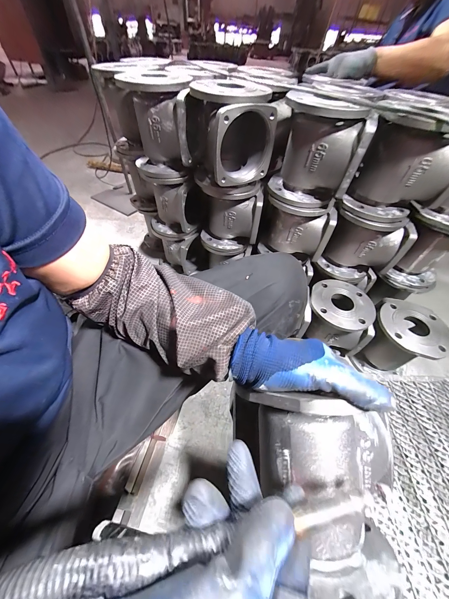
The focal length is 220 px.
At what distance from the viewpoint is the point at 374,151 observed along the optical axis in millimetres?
602

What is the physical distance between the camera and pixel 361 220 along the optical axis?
21.59 inches

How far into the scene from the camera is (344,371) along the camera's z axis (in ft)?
0.698

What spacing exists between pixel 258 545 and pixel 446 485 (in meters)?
0.485

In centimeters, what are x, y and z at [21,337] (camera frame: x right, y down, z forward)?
(-15.2, 2.8, 16.4)

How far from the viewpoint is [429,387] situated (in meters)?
0.483

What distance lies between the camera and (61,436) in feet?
0.772

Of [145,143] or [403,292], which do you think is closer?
[145,143]

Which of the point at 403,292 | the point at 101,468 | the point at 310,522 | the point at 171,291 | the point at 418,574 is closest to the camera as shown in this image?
the point at 310,522

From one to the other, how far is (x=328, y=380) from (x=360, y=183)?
0.573 meters

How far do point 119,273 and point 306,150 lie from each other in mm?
497

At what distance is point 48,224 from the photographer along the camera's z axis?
0.569 ft

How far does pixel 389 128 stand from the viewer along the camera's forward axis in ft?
1.721

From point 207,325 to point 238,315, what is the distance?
0.036 meters

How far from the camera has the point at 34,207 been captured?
16.4 centimetres

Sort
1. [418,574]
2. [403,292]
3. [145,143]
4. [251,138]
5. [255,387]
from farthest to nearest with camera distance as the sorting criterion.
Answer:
[403,292], [145,143], [251,138], [418,574], [255,387]

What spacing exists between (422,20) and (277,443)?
1317 millimetres

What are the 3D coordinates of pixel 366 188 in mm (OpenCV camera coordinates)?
(351, -273, 544)

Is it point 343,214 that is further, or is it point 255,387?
point 343,214

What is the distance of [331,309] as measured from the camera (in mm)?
616

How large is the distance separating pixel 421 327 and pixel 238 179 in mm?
626

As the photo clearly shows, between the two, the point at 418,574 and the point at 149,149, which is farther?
the point at 149,149

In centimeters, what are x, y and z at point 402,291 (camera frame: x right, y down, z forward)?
(57.8, -2.6, 71.6)
